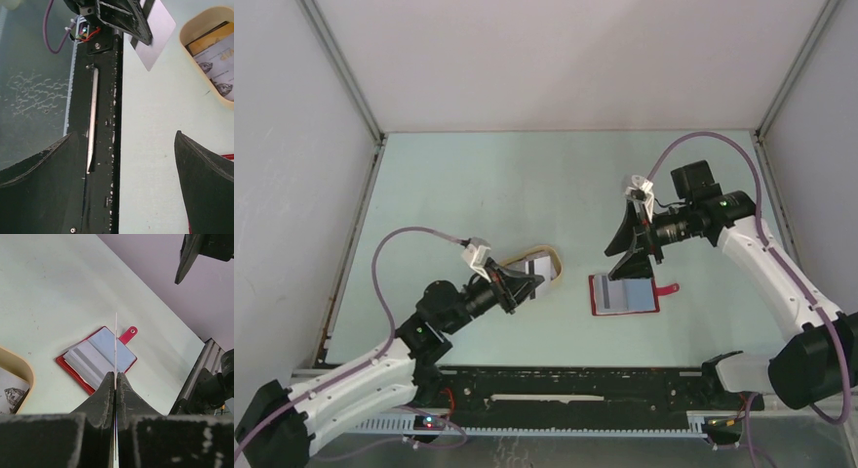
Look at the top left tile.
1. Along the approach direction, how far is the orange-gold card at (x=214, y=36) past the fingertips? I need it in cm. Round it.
27 centimetres
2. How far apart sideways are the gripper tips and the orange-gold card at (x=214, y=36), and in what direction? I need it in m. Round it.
Right: 0.16 metres
